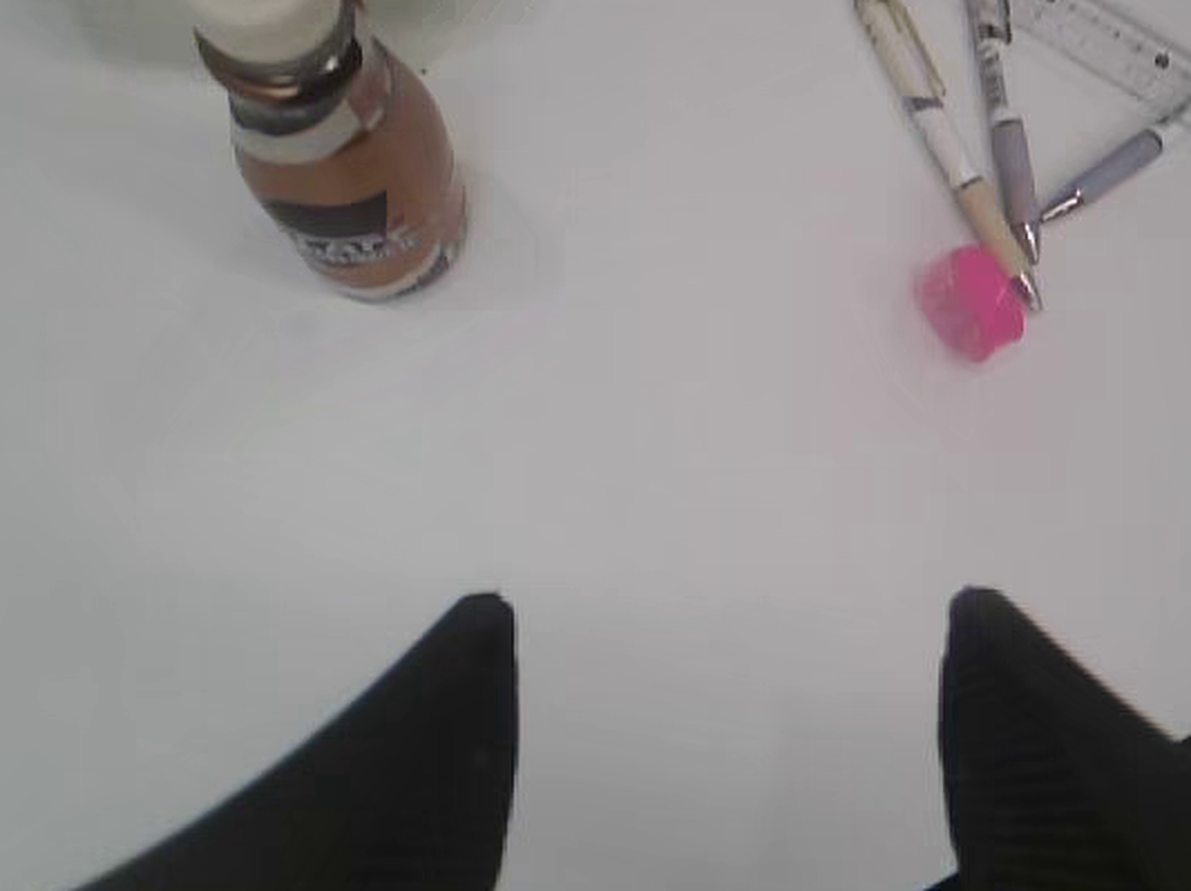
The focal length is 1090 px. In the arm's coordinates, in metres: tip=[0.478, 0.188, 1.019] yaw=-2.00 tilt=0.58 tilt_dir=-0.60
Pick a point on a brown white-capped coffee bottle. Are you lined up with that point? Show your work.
Brown white-capped coffee bottle: pixel (338, 128)
Going straight down, the gripper lands at: (637, 624)
Offset right in the picture ≈ -0.080 m
Offset up in the picture ≈ 0.120 m
Picture right, in the arm's axes = (cos(yaw), sin(yaw)) = (cos(-2.00), sin(-2.00)) = (-0.416, -0.909)
Picture up, in the arm's axes = (-sin(yaw), cos(yaw)) = (0.909, -0.416)
Move = offset right * picture right + offset up * picture up = -0.080 * (-0.416, -0.909) + 0.120 * (0.909, -0.416) = (0.142, 0.023) m
Goal = tip + move = (0.478, 0.188) + (0.142, 0.023) = (0.620, 0.211) m
Distance to move = sqrt(0.142^2 + 0.023^2) = 0.144 m
Lined up (within 0.02 m)? 0.144 >= 0.02, so no
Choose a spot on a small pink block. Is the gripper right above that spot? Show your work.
Small pink block: pixel (968, 300)
Going straight down, the gripper lands at: (637, 624)
Offset right in the picture ≈ 0.107 m
Offset up in the picture ≈ 0.107 m
Picture right, in the arm's axes = (cos(yaw), sin(yaw)) = (cos(-2.00), sin(-2.00)) = (-0.416, -0.909)
Picture up, in the arm's axes = (-sin(yaw), cos(yaw)) = (0.909, -0.416)
Move = offset right * picture right + offset up * picture up = 0.107 * (-0.416, -0.909) + 0.107 * (0.909, -0.416) = (0.053, -0.142) m
Goal = tip + move = (0.478, 0.188) + (0.053, -0.142) = (0.531, 0.046) m
Distance to move = sqrt(0.053^2 + (-0.142)^2) = 0.152 m
Lined up (within 0.02 m)? 0.152 >= 0.02, so no
